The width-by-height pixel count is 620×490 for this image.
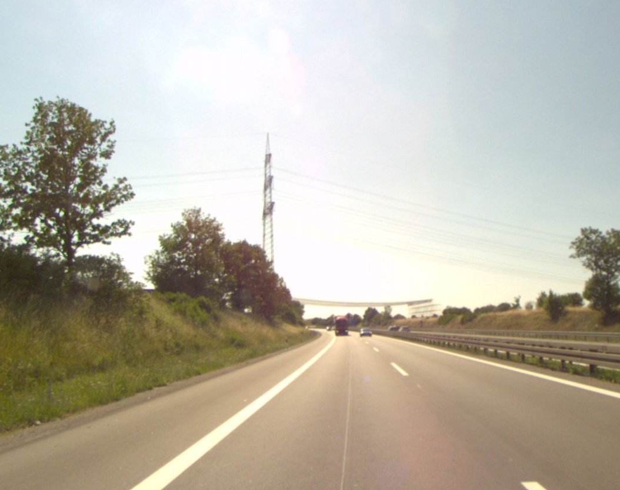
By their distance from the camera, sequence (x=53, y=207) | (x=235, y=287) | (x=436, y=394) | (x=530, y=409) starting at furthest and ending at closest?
(x=235, y=287), (x=53, y=207), (x=436, y=394), (x=530, y=409)

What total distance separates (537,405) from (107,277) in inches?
784

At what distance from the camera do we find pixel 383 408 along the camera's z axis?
1031 centimetres

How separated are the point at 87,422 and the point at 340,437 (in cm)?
569

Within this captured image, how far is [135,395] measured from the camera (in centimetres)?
1470

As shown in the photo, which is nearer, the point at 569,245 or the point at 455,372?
the point at 455,372

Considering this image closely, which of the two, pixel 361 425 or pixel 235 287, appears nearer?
pixel 361 425

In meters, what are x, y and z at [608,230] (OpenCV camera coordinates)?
(29.49, -1.30, 51.16)

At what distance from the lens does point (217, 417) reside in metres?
10.4

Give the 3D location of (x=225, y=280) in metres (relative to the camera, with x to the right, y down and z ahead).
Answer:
(-9.21, 4.32, 60.97)

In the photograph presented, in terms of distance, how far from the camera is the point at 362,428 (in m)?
8.34

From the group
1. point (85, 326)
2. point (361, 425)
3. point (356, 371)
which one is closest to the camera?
point (361, 425)

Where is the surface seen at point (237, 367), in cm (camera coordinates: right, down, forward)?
(-328, 577, 2464)

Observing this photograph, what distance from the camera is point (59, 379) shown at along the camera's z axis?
49.8 feet

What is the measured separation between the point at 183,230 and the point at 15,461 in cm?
4512

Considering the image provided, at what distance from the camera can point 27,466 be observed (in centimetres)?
701

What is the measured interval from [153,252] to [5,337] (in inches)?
1348

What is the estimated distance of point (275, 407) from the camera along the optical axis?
36.6 ft

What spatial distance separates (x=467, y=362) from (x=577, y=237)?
37.1 metres

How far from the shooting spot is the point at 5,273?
19894 mm

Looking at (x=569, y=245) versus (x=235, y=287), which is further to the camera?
(x=235, y=287)

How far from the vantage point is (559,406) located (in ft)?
31.4

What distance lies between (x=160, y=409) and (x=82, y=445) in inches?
140
